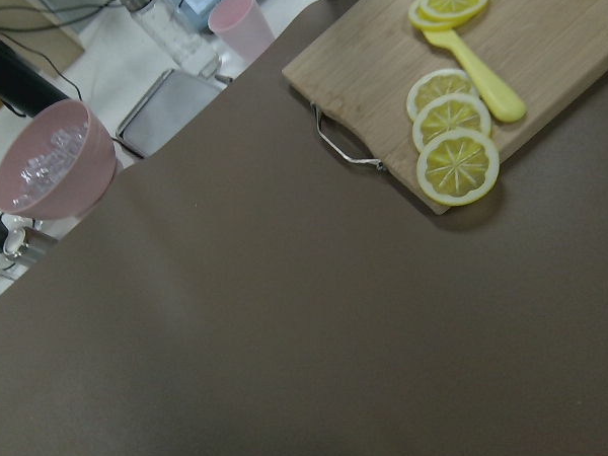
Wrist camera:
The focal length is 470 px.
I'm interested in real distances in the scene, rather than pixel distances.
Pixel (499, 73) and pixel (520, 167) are 8 cm apart.
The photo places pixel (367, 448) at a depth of 31 cm.
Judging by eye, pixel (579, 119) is 34 cm from the camera.
